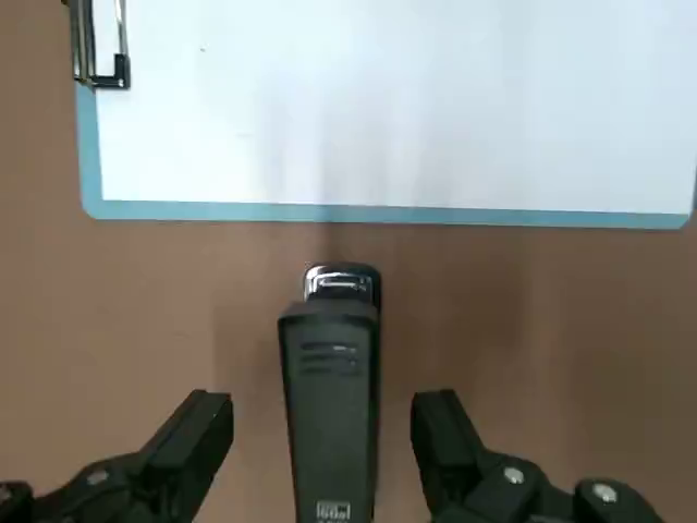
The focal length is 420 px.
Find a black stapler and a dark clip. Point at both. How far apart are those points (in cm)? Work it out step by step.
Black stapler: pixel (330, 371), depth ≈ 14.3 cm
Dark clip: pixel (100, 48), depth ≈ 20.4 cm
Offset across the image ≈ 18.3 cm
Depth offset = 20.4 - 14.3 = 6.1 cm
Total distance = √(offset across the image² + depth offset²) = √(18.3² + 6.1²) = 19.3 cm
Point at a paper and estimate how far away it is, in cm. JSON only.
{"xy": [393, 98], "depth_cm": 20.6}
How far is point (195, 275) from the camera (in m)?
0.220
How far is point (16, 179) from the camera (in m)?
0.217
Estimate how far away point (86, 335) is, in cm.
22.5
